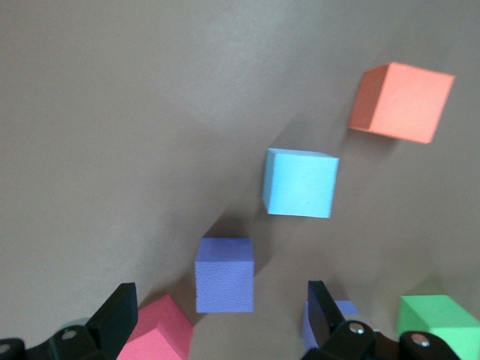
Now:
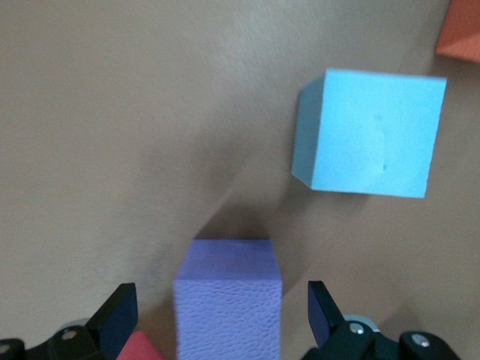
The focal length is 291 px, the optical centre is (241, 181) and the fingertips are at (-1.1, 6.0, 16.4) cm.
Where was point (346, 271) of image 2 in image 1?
[297, 257]
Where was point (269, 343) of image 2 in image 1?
[246, 296]
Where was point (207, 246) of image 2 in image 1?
[211, 242]
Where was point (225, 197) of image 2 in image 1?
[222, 212]
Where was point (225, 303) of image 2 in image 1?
[222, 274]
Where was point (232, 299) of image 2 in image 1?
[227, 272]
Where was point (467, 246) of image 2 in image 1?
[371, 241]
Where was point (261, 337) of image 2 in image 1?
[242, 293]
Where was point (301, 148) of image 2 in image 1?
[266, 187]
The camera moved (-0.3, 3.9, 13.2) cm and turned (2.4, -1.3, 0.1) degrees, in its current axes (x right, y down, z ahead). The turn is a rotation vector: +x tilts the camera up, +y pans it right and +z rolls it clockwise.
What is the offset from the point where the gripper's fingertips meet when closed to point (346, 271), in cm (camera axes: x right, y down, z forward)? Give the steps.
Same point in image 1: (297, 257)
Lens distortion: small
Corrected for the turn = (297, 257) rotated by (-2.4, 1.3, -0.1) degrees = (305, 270)
Parallax in x = 305 - 346 = -41 px
Pixels from centre = 305 - 241 = 64 px
Depth = (focal length * move right - pixels from centre * move ahead) / parallax = (291 * (-0.3) - 64 * 13.2) / (-41) = (-87.3 - 844.8) / (-41) = -932.1 / (-41) = 22.7 cm
Right of the camera = (x - centre x) * depth / focal length = (346 - 241) * 22.7 / 291 = 8.2 cm
Down from the camera = (y - centre y) * depth / focal length = (271 - 181) * 22.7 / 291 = 7.0 cm
From the fingertips = (right, down, depth) - fingertips = (8.2, 7.0, 22.7) - (-1.1, 6.0, 16.4) = (9.3, 1.0, 6.3) cm
Between the fingers? no
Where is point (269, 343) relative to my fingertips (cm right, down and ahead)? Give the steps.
Same point in image 1: (246, 296)
Lens distortion: small
Corrected for the turn = (246, 296) rotated by (-2.4, 1.3, -0.1) degrees = (253, 310)
Parallax in y = 310 - 343 = -33 px
Pixels from centre = 310 - 181 = 129 px
Depth = (focal length * move down - pixels from centre * move ahead) / parallax = (291 * 3.9 - 129 * 13.2) / (-33) = (1134.9 - 1702.8) / (-33) = -567.9 / (-33) = 17.2 cm
Right of the camera ≈ 1.7 cm
Down from the camera ≈ 9.7 cm
From the fingertips = (right, down, depth) - fingertips = (1.7, 9.7, 17.2) - (-1.1, 6.0, 16.4) = (2.8, 3.7, 0.8) cm
Between the fingers? no
